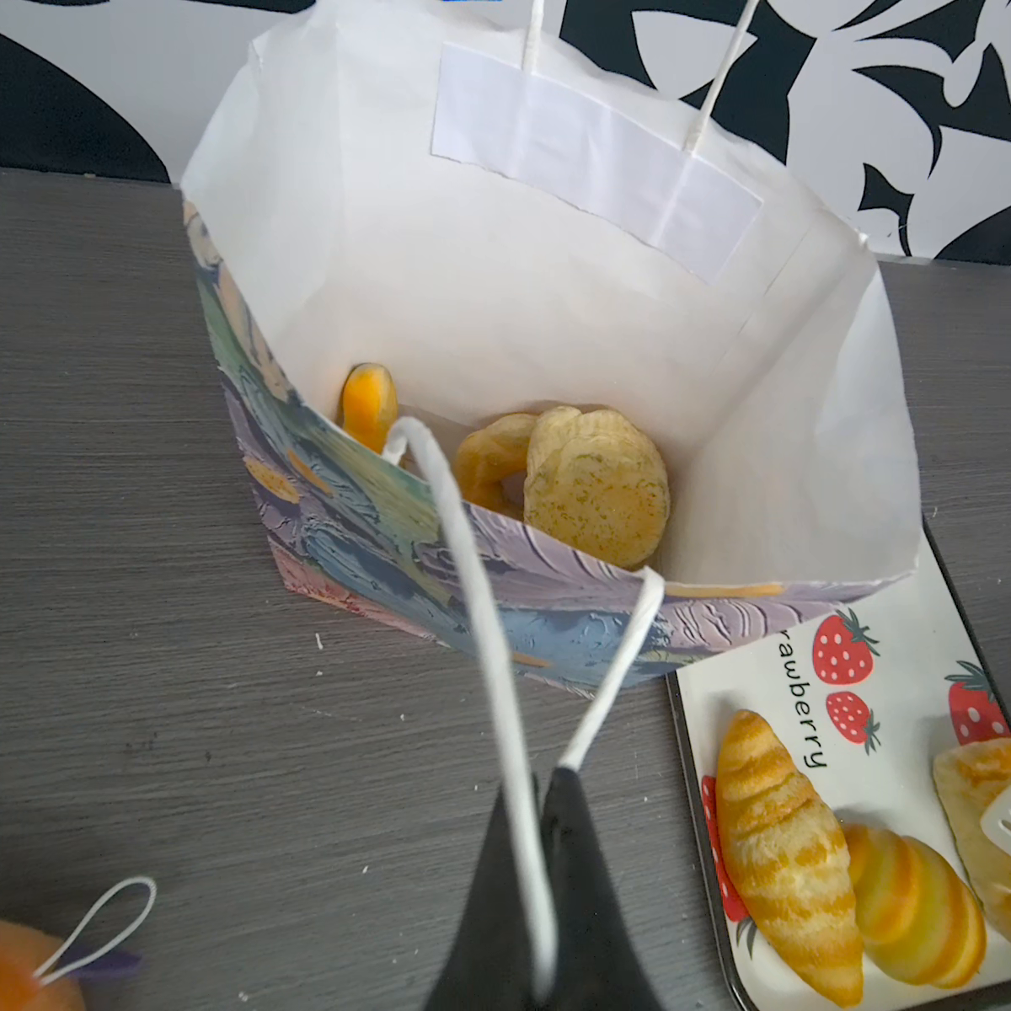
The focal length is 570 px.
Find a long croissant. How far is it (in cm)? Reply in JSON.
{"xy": [786, 858], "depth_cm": 31.2}
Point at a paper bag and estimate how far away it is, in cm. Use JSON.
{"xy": [460, 219], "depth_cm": 26.2}
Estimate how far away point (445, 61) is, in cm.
21.4
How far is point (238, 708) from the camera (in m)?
0.325
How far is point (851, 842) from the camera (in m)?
0.345
